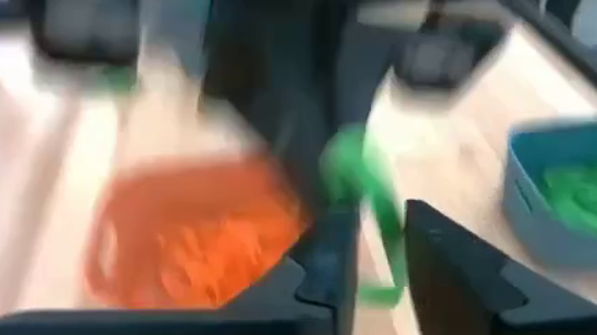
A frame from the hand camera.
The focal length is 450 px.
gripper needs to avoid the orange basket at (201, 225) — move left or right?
right

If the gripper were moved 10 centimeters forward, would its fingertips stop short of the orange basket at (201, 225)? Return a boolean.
true

